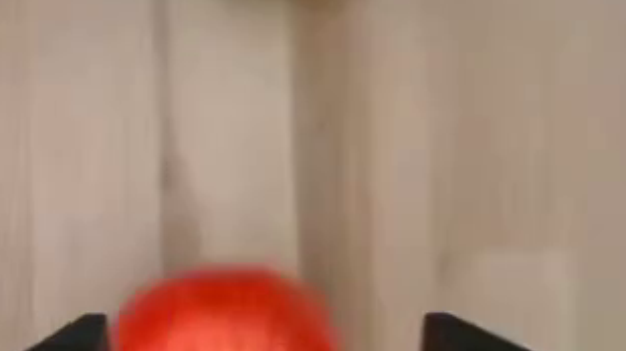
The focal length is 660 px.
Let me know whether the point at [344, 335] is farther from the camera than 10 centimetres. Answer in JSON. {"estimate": true}
